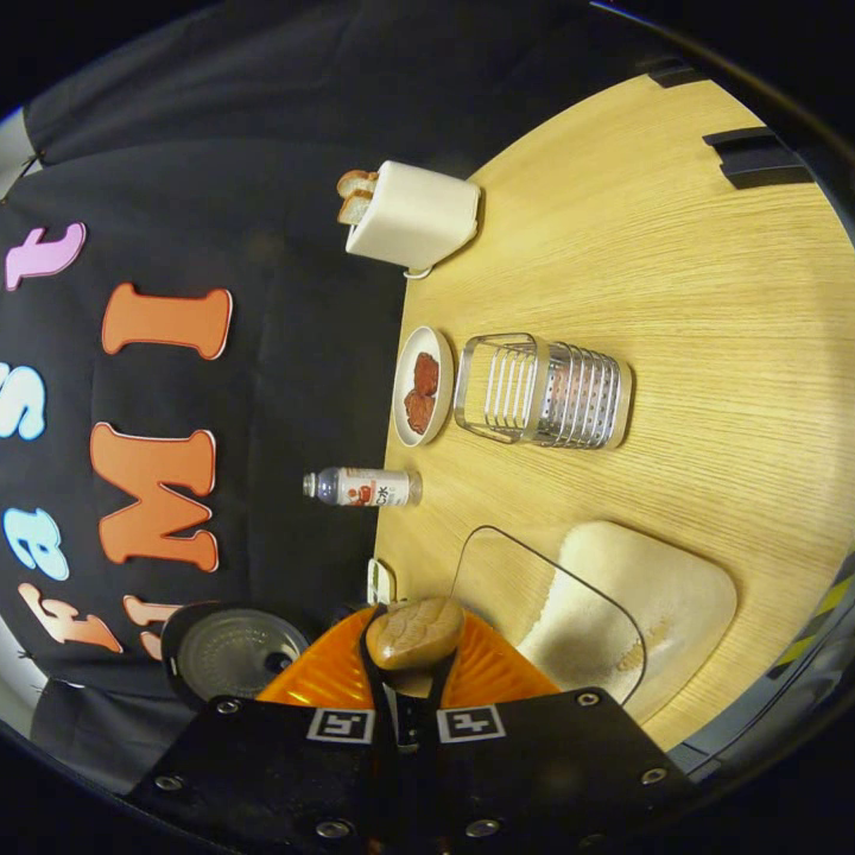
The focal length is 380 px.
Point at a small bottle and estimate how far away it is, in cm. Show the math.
Pixel: (363, 488)
Opposite edges: (304, 484), (420, 490)
Size in pixels = sqrt((420 - 304)^2 + (490 - 484)^2) = 116 px
Physical size: about 18.5 cm
Depth = focal length * physical size / size in pixels = 380 * 18.5 / 116 = 60.6 cm
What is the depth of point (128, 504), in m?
0.685
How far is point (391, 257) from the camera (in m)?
0.553
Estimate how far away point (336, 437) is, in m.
0.828
